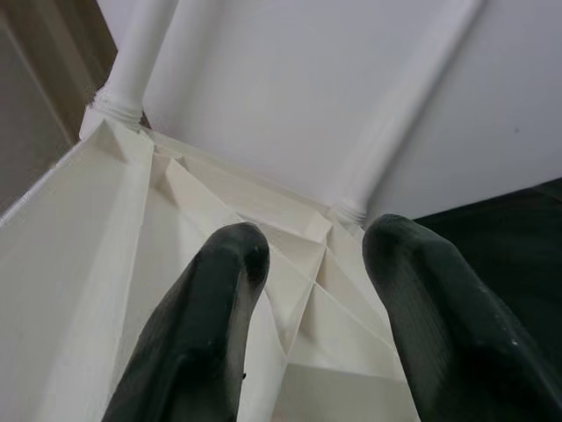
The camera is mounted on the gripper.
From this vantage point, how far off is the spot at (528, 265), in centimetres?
38.3 centimetres.
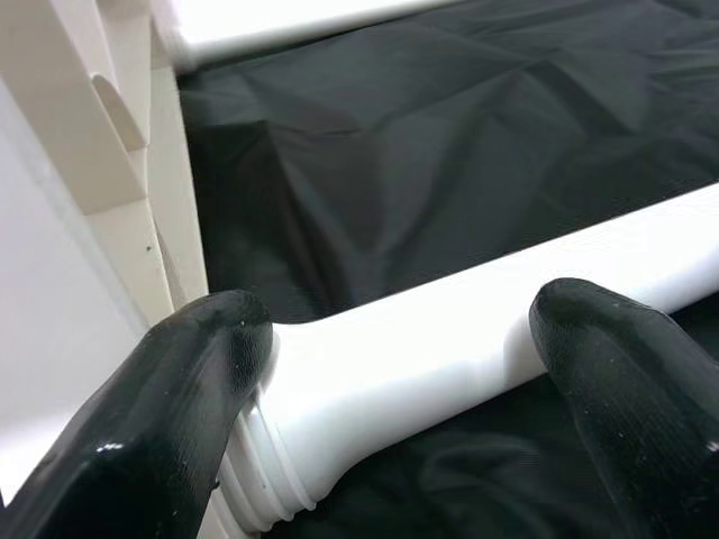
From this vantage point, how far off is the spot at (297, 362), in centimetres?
10.3 centimetres.
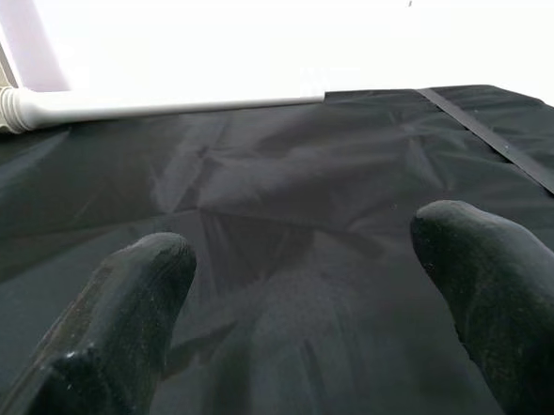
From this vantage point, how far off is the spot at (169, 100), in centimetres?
47.0 centimetres.
